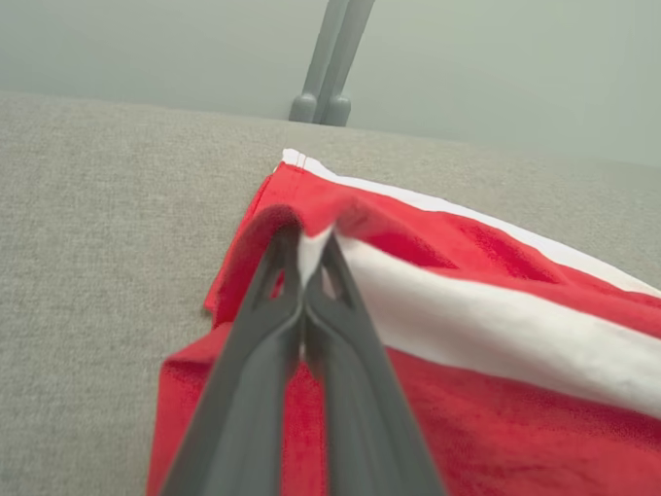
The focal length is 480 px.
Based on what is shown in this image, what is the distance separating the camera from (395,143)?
0.406m

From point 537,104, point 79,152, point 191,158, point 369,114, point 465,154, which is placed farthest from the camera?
point 537,104

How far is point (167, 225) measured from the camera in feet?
0.797

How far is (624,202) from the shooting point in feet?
1.534

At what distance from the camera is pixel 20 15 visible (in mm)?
489

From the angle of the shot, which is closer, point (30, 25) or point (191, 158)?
point (191, 158)

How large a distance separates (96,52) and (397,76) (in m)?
0.434

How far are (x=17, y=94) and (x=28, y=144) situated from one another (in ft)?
0.235

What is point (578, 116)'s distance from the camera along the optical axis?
0.917 metres

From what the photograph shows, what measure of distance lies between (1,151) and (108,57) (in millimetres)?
376

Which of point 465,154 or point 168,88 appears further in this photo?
point 168,88

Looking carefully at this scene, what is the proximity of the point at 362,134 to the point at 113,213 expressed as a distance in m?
0.232

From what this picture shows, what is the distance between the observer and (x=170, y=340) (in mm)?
198

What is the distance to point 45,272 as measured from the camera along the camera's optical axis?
20.0cm

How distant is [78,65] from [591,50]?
81.3 centimetres

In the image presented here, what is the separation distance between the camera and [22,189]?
22.9cm

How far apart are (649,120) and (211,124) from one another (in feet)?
3.291

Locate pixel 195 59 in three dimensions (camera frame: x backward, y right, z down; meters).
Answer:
(-0.599, -0.177, -0.251)

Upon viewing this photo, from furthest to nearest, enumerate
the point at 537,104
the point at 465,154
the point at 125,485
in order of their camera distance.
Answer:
the point at 537,104 > the point at 465,154 > the point at 125,485

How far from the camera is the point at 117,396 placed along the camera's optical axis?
176 mm

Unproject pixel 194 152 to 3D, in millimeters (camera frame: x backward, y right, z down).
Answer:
(-302, -89, -63)

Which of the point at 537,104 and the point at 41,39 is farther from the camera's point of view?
the point at 537,104

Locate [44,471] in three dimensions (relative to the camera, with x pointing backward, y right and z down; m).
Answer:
(-0.152, -0.094, 0.074)
